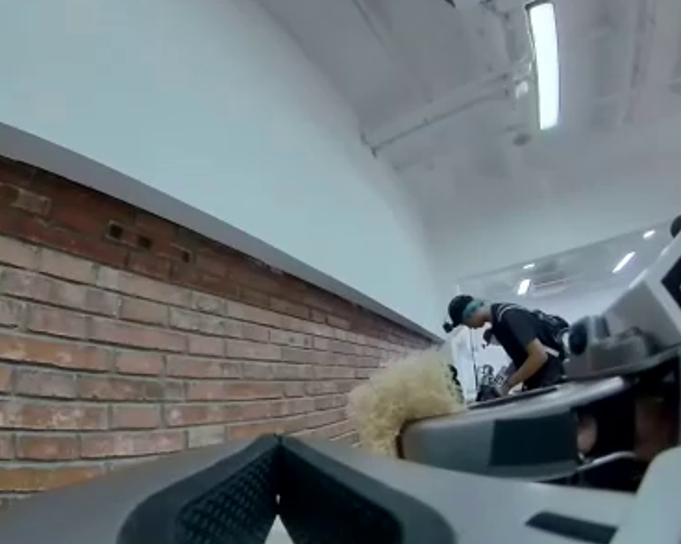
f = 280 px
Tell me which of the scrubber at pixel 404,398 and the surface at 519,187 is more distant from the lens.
surface at 519,187
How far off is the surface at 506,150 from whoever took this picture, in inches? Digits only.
114.7
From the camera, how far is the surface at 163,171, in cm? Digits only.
52.2
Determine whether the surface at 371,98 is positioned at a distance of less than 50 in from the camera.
nope
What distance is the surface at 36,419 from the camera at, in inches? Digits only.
10.3
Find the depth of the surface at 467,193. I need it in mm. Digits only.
3491
